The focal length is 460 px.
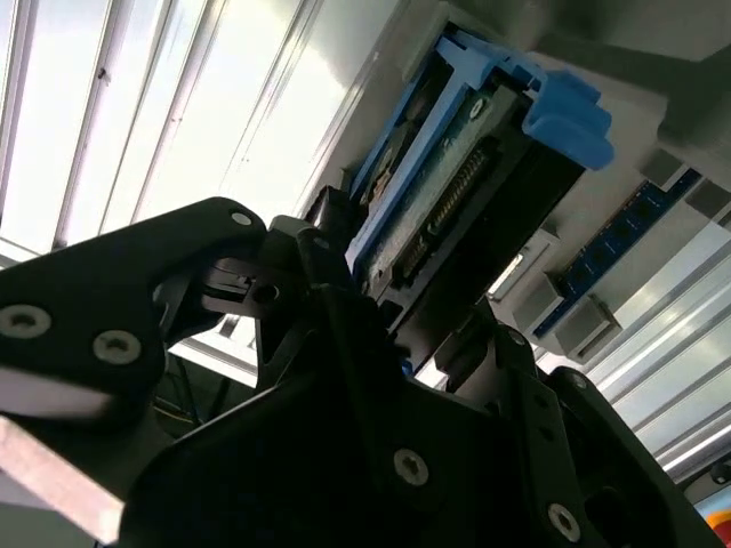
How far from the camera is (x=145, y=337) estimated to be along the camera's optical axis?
0.067 metres

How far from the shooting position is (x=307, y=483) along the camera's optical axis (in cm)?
6.3

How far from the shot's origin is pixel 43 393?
0.057m

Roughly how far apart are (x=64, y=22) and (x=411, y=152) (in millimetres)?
205

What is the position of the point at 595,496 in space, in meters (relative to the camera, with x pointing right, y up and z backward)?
(0.047, -0.045, -0.090)

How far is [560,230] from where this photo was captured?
265 mm

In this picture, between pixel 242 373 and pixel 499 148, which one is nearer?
pixel 499 148

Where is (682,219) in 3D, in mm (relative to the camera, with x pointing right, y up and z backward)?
(184, 30, -258)

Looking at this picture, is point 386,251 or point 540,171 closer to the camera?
point 540,171

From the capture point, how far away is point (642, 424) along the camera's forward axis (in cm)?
36.0

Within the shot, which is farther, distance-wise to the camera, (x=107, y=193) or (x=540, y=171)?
(x=107, y=193)

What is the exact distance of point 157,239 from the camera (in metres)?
0.087

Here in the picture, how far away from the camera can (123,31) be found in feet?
0.738

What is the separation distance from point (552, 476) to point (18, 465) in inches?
3.11

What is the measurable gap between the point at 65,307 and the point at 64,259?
0.038ft

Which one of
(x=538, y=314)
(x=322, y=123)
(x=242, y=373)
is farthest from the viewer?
(x=242, y=373)

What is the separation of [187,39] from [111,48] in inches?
1.62

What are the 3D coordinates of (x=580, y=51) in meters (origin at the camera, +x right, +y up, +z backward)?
(0.084, 0.085, -0.173)

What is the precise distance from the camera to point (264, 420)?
69mm

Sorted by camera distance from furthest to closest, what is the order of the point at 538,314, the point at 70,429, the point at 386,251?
the point at 538,314 → the point at 386,251 → the point at 70,429

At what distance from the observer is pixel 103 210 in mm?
279

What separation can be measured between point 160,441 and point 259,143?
212 millimetres

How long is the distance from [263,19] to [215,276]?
176 mm
